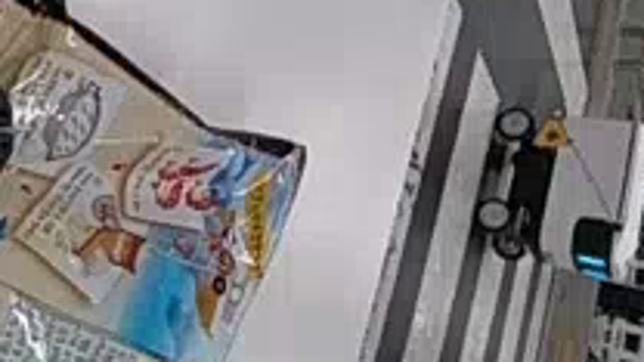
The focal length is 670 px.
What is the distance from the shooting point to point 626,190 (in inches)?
137.74

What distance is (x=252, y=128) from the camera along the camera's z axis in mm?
347

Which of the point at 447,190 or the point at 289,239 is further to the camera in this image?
the point at 447,190

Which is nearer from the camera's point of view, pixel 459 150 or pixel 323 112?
pixel 323 112

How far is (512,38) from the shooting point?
12.770 ft

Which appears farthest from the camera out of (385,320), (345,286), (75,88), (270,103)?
(385,320)

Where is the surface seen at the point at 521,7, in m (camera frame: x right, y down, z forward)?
(1.122, -1.000, 3.984)

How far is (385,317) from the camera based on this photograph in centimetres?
276.2

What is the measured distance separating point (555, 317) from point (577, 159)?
126.76 inches

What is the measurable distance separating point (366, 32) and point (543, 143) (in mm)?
3414

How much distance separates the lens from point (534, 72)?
447.2 centimetres

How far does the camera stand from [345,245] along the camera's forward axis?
471 mm

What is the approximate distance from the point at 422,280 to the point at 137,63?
2.904 m

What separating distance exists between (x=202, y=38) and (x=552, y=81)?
507.0cm

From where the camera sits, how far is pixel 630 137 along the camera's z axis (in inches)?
140.88

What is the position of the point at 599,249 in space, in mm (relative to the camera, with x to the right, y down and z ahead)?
(1304, 316, 3497)

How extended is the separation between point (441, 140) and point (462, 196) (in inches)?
19.82

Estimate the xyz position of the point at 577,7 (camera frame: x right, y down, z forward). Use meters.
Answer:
(1.992, -1.387, 5.579)

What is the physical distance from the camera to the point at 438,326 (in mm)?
3405

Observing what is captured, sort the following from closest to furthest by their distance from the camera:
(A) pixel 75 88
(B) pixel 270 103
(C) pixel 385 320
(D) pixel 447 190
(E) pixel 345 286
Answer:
(A) pixel 75 88 → (B) pixel 270 103 → (E) pixel 345 286 → (C) pixel 385 320 → (D) pixel 447 190

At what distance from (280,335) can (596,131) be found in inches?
139.32

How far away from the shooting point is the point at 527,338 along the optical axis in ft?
18.109

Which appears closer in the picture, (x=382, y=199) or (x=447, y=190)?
(x=382, y=199)
